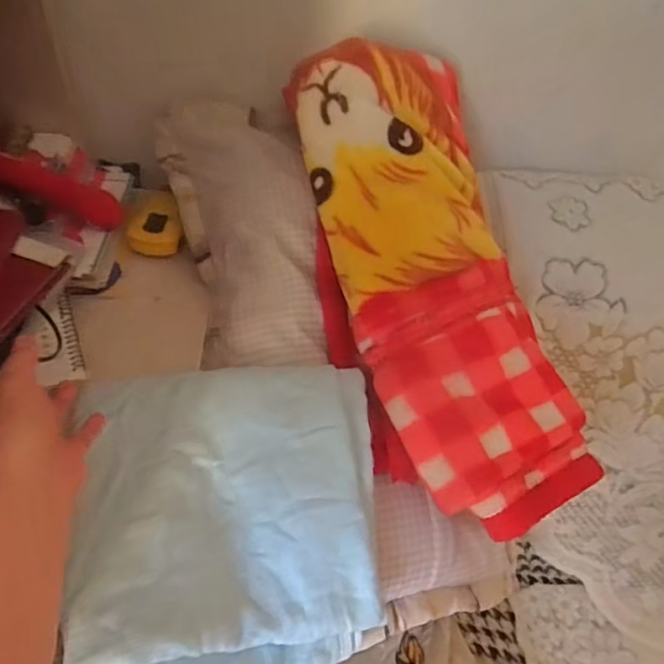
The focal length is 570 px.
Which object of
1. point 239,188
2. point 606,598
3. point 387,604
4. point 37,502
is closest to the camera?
point 37,502

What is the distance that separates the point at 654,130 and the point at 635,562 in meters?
0.732

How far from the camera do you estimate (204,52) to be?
82.2 centimetres

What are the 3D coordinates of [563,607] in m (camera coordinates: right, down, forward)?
(0.380, 0.452, 0.941)

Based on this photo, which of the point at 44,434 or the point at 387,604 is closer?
the point at 44,434

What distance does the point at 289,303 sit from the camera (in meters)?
0.673

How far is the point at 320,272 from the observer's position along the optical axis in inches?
27.16

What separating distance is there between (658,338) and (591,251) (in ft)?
0.543

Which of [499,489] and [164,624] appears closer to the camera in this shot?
[164,624]

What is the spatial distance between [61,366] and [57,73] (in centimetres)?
43.3

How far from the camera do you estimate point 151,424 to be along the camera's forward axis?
22.71 inches

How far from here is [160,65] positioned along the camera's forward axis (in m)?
0.834

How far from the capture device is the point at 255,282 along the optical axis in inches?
26.90

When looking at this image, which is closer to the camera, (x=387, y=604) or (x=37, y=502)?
(x=37, y=502)

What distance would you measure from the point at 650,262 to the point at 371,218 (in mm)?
494

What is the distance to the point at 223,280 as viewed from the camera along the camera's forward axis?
72.5cm

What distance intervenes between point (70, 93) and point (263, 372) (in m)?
0.519

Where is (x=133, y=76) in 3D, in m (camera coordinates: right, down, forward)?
(-0.289, -0.371, 0.833)

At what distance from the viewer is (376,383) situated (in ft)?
1.998

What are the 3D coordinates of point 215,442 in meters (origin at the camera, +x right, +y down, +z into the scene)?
(-0.116, 0.110, 0.570)

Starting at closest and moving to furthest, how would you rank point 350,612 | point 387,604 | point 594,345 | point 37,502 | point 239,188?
point 37,502 → point 350,612 → point 387,604 → point 239,188 → point 594,345

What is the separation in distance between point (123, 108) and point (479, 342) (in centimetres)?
62.9

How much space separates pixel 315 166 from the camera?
0.686 metres
